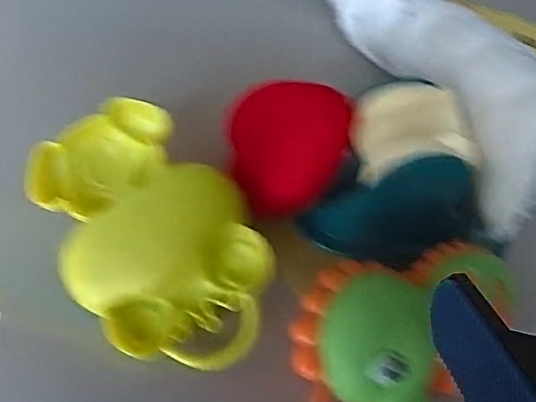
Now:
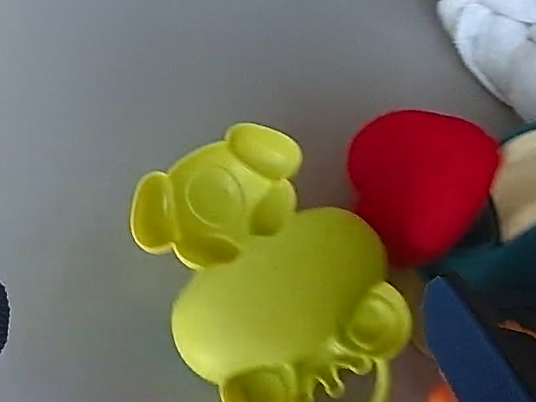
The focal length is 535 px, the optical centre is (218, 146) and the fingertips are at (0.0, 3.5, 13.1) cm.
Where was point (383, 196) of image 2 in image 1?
[252, 154]
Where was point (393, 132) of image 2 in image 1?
[257, 99]
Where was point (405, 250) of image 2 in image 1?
[268, 198]
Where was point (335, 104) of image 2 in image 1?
[223, 83]
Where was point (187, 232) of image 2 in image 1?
[74, 190]
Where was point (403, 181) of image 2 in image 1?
[268, 140]
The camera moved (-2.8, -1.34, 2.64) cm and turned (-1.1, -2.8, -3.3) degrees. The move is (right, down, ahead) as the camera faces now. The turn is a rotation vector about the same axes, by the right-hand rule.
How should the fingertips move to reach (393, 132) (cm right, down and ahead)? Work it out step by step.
Same point in image 1: (257, 99)
Lens distortion: small
With the camera's turn undone = (257, 99) rotated by (1.1, 2.8, 3.3) degrees = (286, 91)
Parallax in x = 286 - 393 = -107 px
Pixels from centre = 286 - 218 = 68 px
Depth = (focal length · move right - pixels from centre · move ahead) / parallax = (535 · (-2.8) - 68 · 2.64) / (-107) = (-1498 - 179.52) / (-107) = -1677.52 / (-107) = 15.7 cm
Right of the camera ≈ 5.3 cm
Down from the camera ≈ -0.4 cm
From the fingertips = (right, down, depth) - fingertips = (5.3, -0.4, 15.7) - (0.0, 3.5, 13.1) = (5.3, -3.9, 2.6) cm
Between the fingers? no
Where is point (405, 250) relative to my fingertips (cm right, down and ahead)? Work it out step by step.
Same point in image 1: (268, 198)
Lens distortion: too large to triangulate
Depth by eye ≈ 13.7 cm
Right of the camera ≈ 5.1 cm
Down from the camera ≈ 2.8 cm
From the fingertips = (right, down, depth) - fingertips = (5.1, 2.8, 13.7) - (0.0, 3.5, 13.1) = (5.1, -0.7, 0.6) cm
Between the fingers? no
